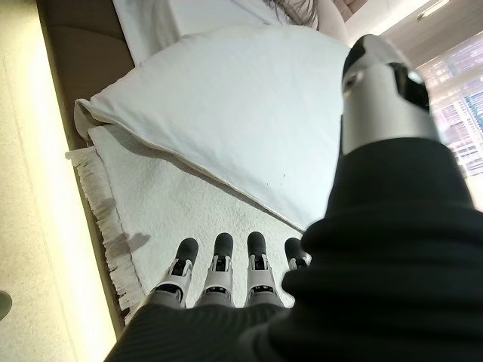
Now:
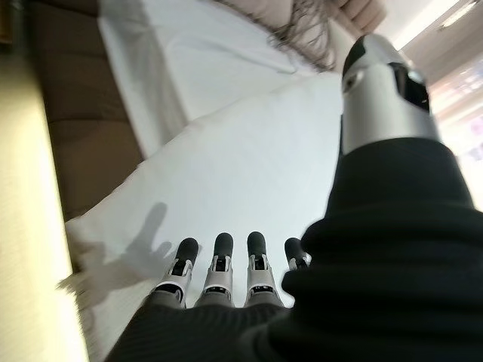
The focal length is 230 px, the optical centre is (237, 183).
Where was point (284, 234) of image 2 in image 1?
[251, 129]
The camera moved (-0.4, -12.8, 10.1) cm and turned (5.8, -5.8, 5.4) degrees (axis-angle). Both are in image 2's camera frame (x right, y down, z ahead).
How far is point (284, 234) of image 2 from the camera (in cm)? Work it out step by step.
Match in image 1: (251, 129)
Lens distortion: small
Corrected for the turn = (251, 129) rotated by (-5.8, 5.8, -5.4) degrees = (270, 150)
Parallax in y = 150 − 234 = -84 px
Pixels from centre = 150 − 183 = -33 px
Depth = (focal length × move down − pixels from centre × move ahead) / parallax = (230 × (-12.8) − (-33) × 10.1) / (-84) = (-2944 − (-333.3)) / (-84) = -2610.7 / (-84) = 31.1 cm
